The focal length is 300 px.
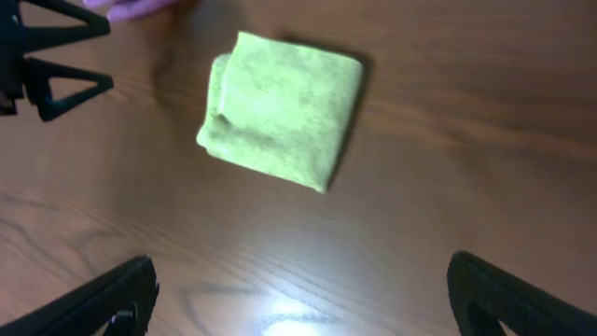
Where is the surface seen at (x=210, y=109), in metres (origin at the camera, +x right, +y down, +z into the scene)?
(-0.094, -0.063, 0.332)

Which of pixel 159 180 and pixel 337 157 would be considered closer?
pixel 337 157

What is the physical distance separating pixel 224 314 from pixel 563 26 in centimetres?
41.5

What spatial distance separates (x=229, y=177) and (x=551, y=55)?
1.069 ft

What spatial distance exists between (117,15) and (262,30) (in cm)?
26.0

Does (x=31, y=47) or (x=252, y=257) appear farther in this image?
(x=252, y=257)

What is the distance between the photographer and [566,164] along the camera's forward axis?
0.23 meters

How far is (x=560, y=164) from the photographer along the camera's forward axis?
9.29 inches

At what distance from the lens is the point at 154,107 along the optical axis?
0.42m

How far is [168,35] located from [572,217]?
0.51 m

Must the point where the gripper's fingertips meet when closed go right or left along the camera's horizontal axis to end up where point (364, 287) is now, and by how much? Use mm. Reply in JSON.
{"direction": "right", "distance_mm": 62}

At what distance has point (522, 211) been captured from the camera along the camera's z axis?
0.787ft

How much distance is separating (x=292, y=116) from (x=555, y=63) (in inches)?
8.92

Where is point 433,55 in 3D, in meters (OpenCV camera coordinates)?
(0.132, -0.107, 0.289)

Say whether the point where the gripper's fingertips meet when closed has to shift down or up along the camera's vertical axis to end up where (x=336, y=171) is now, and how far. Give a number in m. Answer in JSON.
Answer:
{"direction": "up", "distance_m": 0.030}

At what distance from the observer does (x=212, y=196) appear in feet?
1.17

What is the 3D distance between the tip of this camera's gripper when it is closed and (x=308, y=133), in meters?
0.20

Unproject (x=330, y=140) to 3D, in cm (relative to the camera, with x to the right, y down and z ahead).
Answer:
(3.3, -2.4, 28.3)

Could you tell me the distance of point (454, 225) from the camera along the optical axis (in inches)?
10.09

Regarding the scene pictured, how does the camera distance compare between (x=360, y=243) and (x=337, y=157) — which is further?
(x=337, y=157)

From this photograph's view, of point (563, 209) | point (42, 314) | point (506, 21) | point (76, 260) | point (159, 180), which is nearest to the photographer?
point (42, 314)

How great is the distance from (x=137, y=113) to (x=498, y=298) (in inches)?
18.43

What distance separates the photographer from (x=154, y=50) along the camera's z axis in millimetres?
445

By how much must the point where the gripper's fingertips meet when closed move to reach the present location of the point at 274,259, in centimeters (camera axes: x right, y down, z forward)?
(-2.2, 6.0, 21.7)

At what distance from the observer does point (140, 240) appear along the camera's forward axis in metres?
0.39

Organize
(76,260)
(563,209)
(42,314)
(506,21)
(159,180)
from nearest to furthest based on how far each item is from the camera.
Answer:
(42,314), (563,209), (506,21), (159,180), (76,260)

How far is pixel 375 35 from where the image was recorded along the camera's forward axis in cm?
31.6
